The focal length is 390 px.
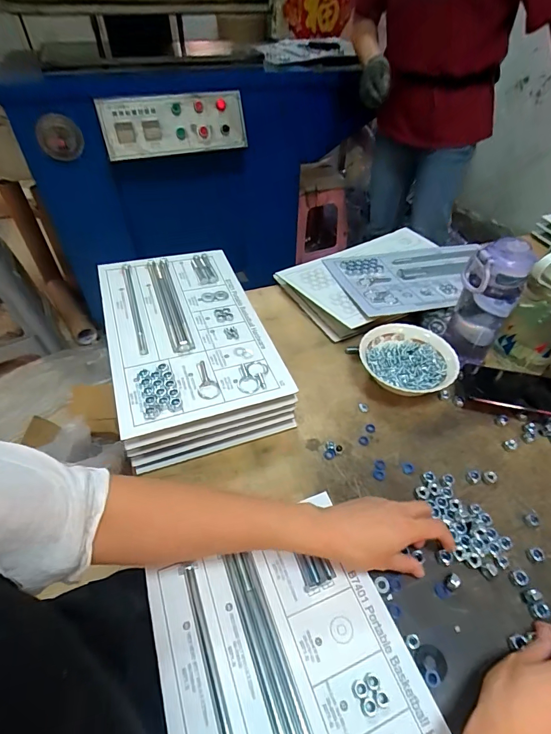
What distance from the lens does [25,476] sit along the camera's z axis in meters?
0.298

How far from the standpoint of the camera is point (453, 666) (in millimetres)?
366

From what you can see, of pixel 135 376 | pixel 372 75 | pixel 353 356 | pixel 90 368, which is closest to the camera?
pixel 135 376

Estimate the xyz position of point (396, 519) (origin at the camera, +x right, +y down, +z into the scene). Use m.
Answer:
(0.123, 0.156, 0.391)

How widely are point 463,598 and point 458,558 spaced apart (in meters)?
0.040

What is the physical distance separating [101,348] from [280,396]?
4.465ft

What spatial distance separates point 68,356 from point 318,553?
1.504 meters

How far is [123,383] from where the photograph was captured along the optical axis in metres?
0.515

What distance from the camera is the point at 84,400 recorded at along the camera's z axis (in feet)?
3.806

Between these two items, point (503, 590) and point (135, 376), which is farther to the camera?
point (135, 376)

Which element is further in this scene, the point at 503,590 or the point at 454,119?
the point at 454,119

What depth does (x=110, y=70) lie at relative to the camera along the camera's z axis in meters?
1.230

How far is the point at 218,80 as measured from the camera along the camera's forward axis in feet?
4.273

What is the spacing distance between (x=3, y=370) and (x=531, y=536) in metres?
1.812

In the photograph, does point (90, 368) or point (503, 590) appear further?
point (90, 368)

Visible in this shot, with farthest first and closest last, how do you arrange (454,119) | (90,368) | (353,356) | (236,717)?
(90,368) → (454,119) → (353,356) → (236,717)

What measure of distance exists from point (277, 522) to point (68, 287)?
69.82 inches

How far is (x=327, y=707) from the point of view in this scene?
0.345 metres

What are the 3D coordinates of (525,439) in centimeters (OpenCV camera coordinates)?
(36.0, 10.5, 54.9)

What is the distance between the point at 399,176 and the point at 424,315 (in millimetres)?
1053

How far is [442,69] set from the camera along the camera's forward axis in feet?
3.786

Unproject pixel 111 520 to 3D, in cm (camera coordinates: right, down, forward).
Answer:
(-14.9, 14.0, 35.6)

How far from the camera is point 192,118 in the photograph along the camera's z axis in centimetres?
132.7
